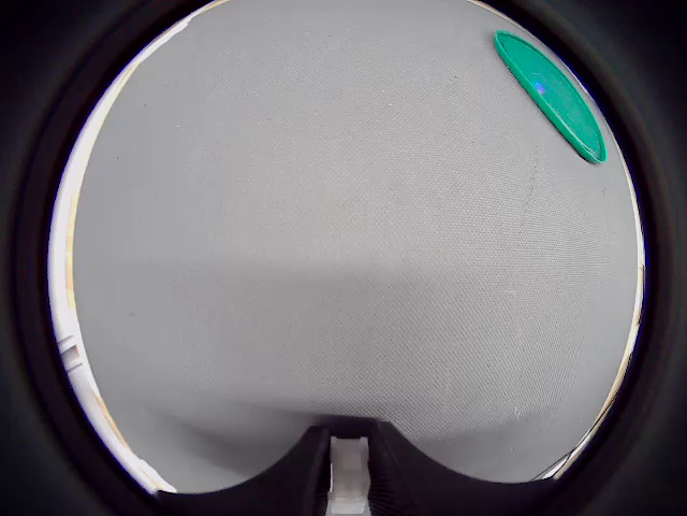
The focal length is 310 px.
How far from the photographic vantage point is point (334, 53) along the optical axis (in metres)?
0.07

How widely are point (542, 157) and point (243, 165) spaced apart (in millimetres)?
96

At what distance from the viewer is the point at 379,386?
0.08m

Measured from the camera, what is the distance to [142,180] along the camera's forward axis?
7.6 centimetres

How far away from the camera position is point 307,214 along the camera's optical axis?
0.08m

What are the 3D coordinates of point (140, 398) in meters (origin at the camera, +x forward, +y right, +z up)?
(0.083, -0.094, -0.060)

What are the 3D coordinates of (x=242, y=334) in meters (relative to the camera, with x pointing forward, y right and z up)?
(0.078, -0.029, -0.019)

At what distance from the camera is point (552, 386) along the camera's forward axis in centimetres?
7.6

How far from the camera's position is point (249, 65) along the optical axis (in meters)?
0.07

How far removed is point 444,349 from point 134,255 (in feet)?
0.34

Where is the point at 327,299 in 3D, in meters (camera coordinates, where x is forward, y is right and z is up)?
(0.077, -0.005, -0.008)

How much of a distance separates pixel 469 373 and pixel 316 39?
0.12 m

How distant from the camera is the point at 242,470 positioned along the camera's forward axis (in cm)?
8.2

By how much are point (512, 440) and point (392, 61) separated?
148 millimetres

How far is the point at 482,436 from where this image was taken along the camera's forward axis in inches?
3.08

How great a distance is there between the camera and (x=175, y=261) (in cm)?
7.8

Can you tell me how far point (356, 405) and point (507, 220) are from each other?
68mm

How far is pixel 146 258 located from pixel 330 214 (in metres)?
0.06
